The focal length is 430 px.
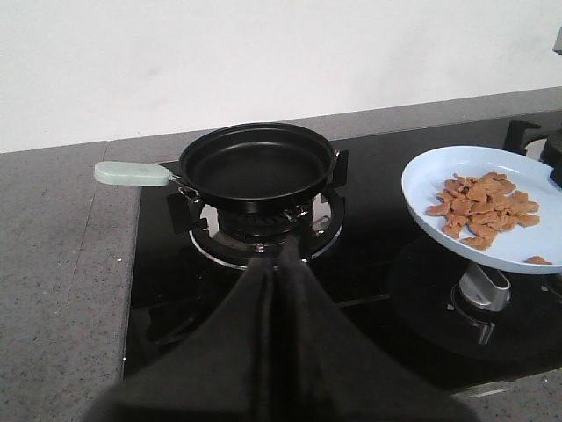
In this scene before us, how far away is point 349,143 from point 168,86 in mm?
293

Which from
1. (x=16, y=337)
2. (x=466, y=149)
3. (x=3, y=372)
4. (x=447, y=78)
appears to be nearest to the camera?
(x=3, y=372)

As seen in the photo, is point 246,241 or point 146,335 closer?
point 146,335

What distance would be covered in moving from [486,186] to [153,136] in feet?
1.634

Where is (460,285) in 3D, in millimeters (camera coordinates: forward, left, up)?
(393, -162, -85)

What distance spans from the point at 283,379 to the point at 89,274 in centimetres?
40.8

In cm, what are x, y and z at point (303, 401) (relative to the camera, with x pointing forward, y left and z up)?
(6.8, -0.3, -3.3)

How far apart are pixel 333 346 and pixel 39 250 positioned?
1.612 feet

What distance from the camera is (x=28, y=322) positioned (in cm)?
39.6

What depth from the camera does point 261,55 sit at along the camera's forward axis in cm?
67.1

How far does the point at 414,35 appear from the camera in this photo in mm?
709

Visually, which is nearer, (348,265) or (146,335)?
(146,335)

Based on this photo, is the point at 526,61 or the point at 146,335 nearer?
the point at 146,335

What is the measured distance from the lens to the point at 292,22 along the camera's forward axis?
653mm

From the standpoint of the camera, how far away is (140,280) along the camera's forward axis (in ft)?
1.417

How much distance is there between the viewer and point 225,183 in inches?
17.75

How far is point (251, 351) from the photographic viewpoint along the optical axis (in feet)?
0.234

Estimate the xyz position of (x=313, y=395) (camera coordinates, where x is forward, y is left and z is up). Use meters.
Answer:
(0.065, -0.005, -0.030)

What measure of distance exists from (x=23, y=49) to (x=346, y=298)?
54.0cm

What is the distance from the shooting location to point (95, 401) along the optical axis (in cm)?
33.2

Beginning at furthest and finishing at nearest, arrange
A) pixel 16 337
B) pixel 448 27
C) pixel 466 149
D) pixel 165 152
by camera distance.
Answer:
pixel 448 27 > pixel 165 152 > pixel 466 149 > pixel 16 337

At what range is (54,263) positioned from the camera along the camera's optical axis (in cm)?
45.9

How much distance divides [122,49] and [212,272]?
375 millimetres
